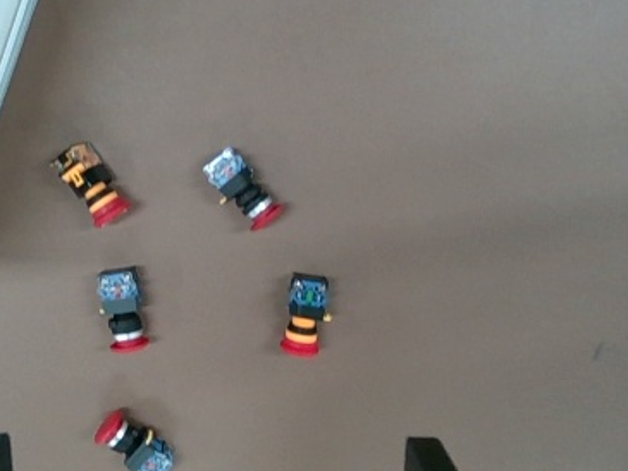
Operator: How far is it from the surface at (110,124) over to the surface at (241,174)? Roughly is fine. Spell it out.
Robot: one hundred thirty-two millimetres
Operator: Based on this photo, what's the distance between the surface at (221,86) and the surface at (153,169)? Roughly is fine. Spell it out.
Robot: one hundred millimetres
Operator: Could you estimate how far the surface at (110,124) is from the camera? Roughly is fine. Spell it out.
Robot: six hundred seven millimetres
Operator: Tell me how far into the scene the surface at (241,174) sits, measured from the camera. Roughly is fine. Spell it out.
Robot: six hundred five millimetres
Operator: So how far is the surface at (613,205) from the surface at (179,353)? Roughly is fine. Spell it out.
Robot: four hundred forty-eight millimetres
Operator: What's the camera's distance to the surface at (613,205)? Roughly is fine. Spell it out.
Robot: six hundred seventy-four millimetres
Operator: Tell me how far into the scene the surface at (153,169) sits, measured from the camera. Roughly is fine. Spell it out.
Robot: six hundred nineteen millimetres
